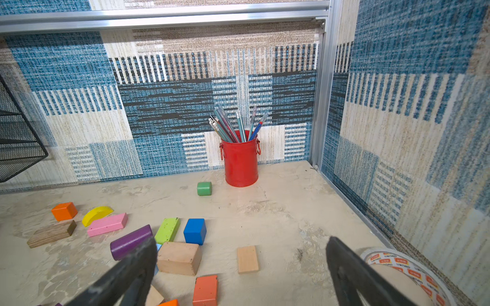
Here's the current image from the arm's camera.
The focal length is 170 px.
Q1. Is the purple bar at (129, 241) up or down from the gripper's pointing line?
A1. It's down.

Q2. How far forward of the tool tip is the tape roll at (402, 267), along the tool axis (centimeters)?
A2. Close to 8.8 cm.

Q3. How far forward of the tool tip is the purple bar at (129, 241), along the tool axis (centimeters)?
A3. Close to 13.2 cm.

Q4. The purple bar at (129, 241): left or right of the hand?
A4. I'm going with left.

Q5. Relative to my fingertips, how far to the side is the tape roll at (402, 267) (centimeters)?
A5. 22.5 cm to the right, more or less.

